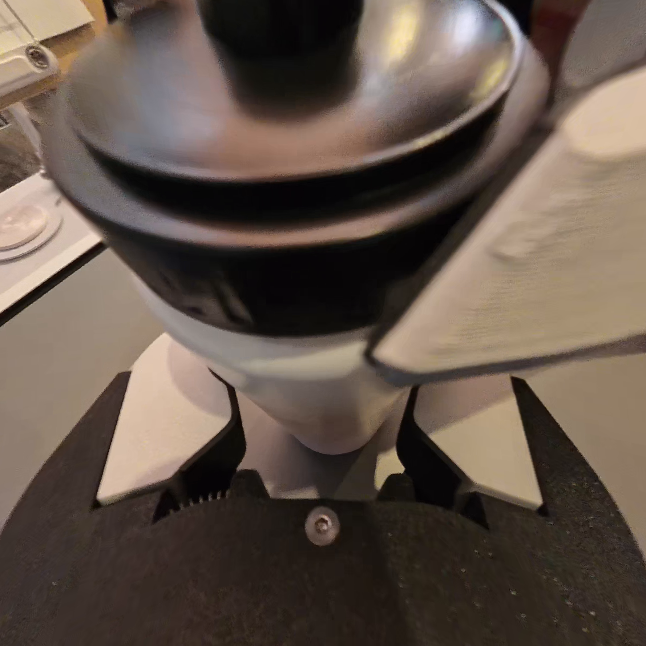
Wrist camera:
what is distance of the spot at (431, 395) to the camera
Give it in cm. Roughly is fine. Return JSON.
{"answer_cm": 8}

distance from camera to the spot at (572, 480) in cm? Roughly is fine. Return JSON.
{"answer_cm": 6}

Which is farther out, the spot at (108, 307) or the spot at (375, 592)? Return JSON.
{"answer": "spot at (108, 307)"}

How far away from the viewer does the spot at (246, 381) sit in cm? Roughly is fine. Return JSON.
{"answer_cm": 6}

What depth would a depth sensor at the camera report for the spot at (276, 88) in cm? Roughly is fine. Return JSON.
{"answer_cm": 4}

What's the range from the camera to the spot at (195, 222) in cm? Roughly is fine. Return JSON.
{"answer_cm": 3}

